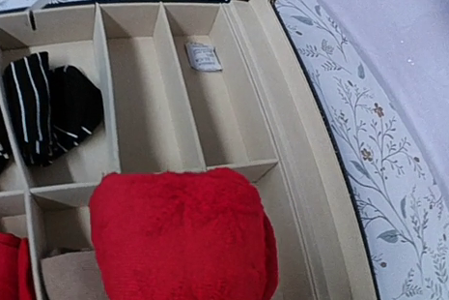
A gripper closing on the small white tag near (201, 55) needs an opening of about 2.8 cm.
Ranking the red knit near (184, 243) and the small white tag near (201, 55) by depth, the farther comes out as the small white tag.
